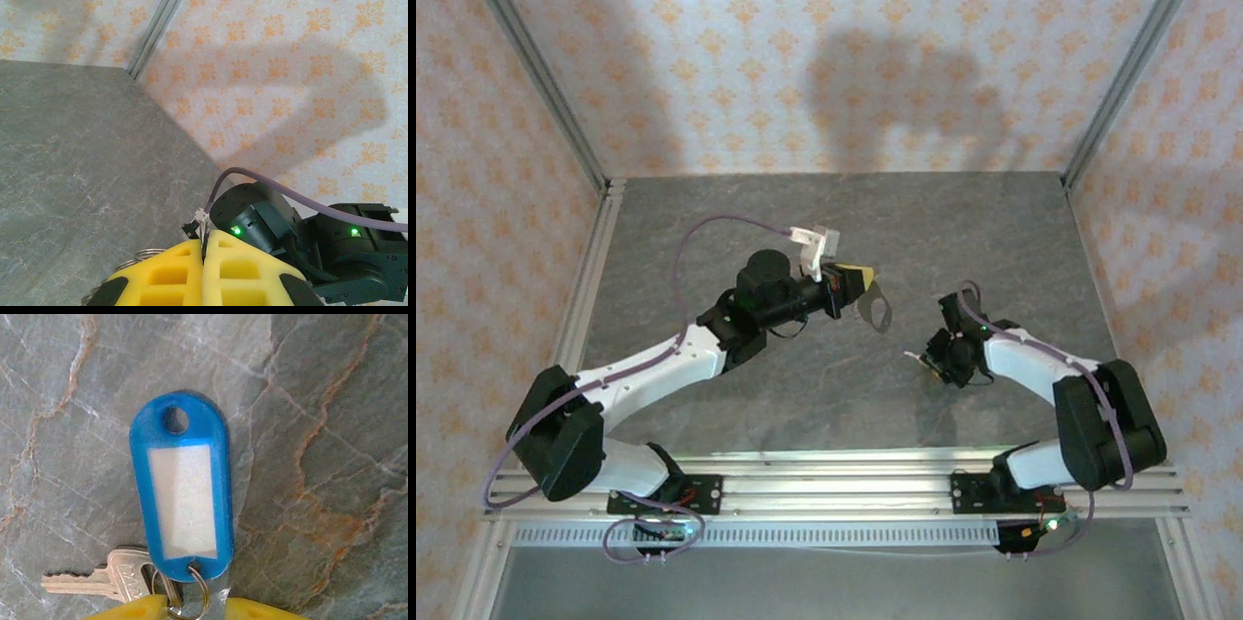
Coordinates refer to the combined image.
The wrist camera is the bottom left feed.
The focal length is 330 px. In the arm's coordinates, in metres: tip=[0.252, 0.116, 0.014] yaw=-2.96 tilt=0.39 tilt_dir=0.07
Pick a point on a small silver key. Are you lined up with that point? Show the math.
Small silver key: pixel (92, 581)
Where the gripper would land: (199, 608)
Error right in the image ≈ -0.036 m
Error up in the image ≈ 0.000 m
Image right, in the arm's axes = (cos(yaw), sin(yaw)) = (cos(-2.96), sin(-2.96)) = (-0.984, -0.181)
Image up, in the arm's axes = (-sin(yaw), cos(yaw)) = (0.181, -0.984)
Move = error right × image right + error up × image up = -0.036 × (-0.984, -0.181) + 0.000 × (0.181, -0.984) = (0.035, 0.007) m
New position = tip + move = (0.252, 0.116) + (0.035, 0.007) = (0.287, 0.123) m
Length of the move = √(0.035² + 0.007²) = 0.036 m
Lined up (within 0.02 m)? 0.036 ≥ 0.02, so no
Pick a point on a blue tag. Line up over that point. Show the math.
Blue tag: pixel (181, 488)
Where the gripper would land: (199, 608)
Error right in the image ≈ -0.003 m
Error up in the image ≈ 0.038 m
Image right, in the arm's axes = (cos(yaw), sin(yaw)) = (cos(-2.96), sin(-2.96)) = (-0.984, -0.181)
Image up, in the arm's axes = (-sin(yaw), cos(yaw)) = (0.181, -0.984)
Move = error right × image right + error up × image up = -0.003 × (-0.984, -0.181) + 0.038 × (0.181, -0.984) = (0.010, -0.037) m
New position = tip + move = (0.252, 0.116) + (0.010, -0.037) = (0.262, 0.079) m
Length of the move = √(0.010² + (-0.037)²) = 0.038 m
Lined up to begin with (within 0.02 m)? 0.038 ≥ 0.02, so no
